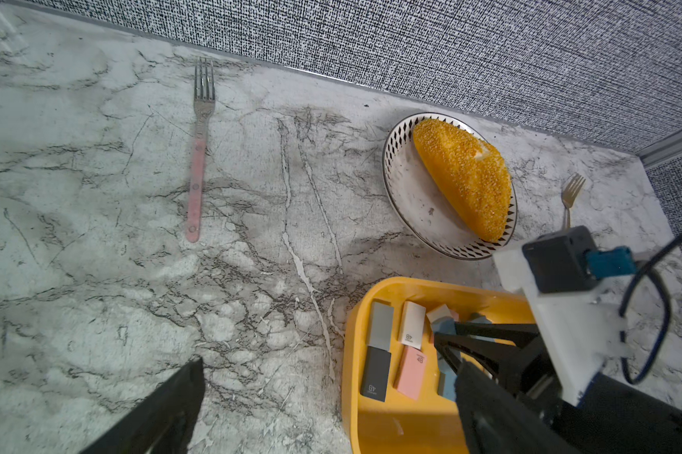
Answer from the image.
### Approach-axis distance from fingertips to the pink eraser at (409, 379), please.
Something like 10.9 cm.

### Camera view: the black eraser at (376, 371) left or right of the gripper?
right

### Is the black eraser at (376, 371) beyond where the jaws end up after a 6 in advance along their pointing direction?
No.

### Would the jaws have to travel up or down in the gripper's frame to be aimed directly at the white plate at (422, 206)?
You'd move down.

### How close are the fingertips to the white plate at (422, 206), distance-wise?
I'd put it at 29.2 cm.

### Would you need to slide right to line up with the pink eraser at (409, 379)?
Yes.

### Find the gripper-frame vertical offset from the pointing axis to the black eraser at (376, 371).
Move the gripper 14.9 cm down.

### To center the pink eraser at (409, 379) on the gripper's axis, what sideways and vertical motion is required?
Shift 8.8 cm right and 16.3 cm down.

